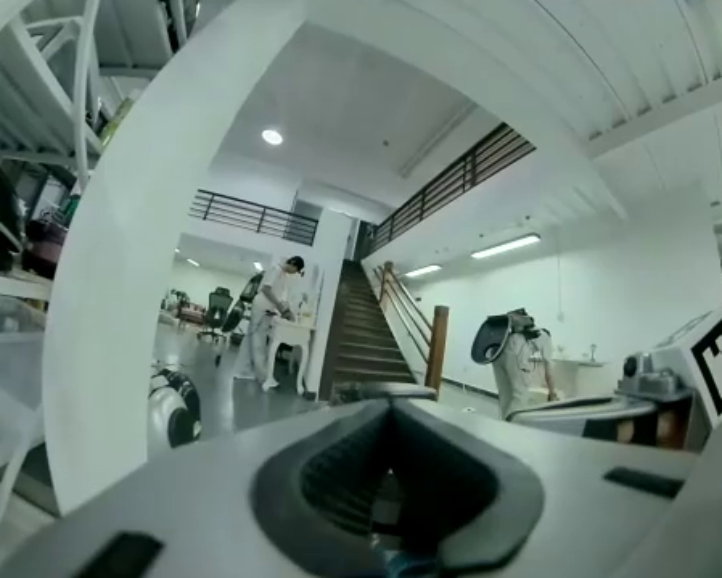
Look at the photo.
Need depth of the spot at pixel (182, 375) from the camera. Approx. 3.8 feet
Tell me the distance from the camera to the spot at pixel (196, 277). Approx. 19.7 feet
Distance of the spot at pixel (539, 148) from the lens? Approx. 4.8 feet
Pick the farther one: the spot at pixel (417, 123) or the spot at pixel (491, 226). The spot at pixel (417, 123)
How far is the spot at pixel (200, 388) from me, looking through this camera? Approx. 6.6 feet
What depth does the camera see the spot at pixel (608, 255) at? Approx. 6.6 feet
